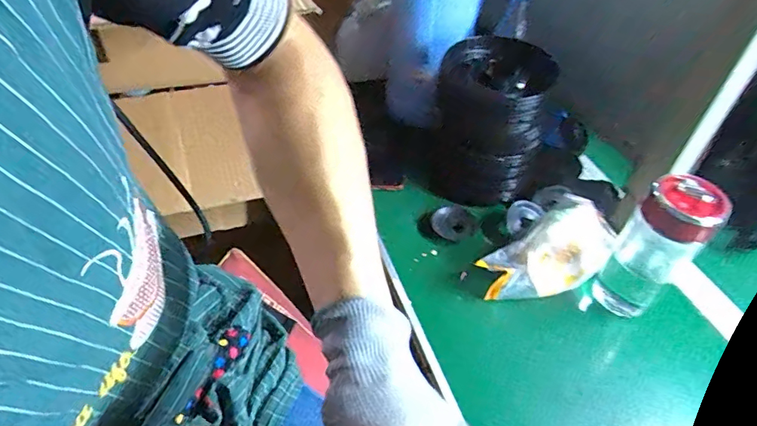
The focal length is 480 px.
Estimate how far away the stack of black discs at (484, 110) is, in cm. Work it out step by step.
Endpoints: (514, 37), (456, 203)
Real size: about 24.0 cm
Size in pixels = sqrt((514 - 456)^2 + (203 - 37)^2) = 176 px
Distance from the camera = focal length * real size / size in pixels = 480 * 24.0 / 176 = 65.5 cm
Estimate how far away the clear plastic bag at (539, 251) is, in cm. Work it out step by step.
Endpoints: (485, 300), (600, 212)
Real size: about 17.7 cm
Size in pixels = sqrt((600 - 485)^2 + (300 - 212)^2) = 145 px
Distance from the camera = focal length * real size / size in pixels = 480 * 17.7 / 145 = 58.6 cm
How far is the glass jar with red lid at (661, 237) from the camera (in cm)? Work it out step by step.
Endpoints: (710, 181), (601, 305)
Real size: about 17.6 cm
Size in pixels = sqrt((710 - 601)^2 + (305 - 181)^2) = 165 px
Distance from the camera = focal length * real size / size in pixels = 480 * 17.6 / 165 = 51.2 cm
